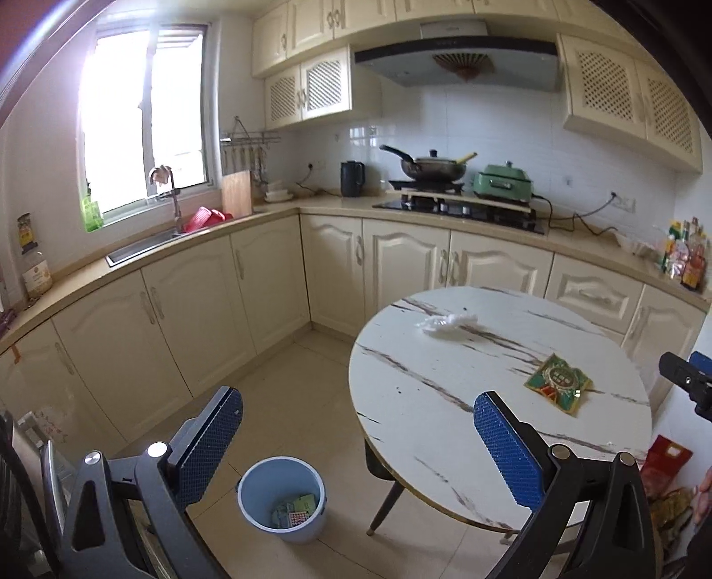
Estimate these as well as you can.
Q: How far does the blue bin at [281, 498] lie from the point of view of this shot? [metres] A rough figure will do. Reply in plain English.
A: Approximately 0.73m.
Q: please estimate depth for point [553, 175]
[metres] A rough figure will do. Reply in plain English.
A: About 1.07m.
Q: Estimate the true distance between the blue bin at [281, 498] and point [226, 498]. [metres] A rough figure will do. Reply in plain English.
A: roughly 0.22m
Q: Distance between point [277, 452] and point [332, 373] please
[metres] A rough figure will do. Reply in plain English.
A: Looks like 0.50m.
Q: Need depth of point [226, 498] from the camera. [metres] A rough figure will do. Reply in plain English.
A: Estimated at 0.75m.
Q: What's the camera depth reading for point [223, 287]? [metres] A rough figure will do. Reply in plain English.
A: 1.18m or so.
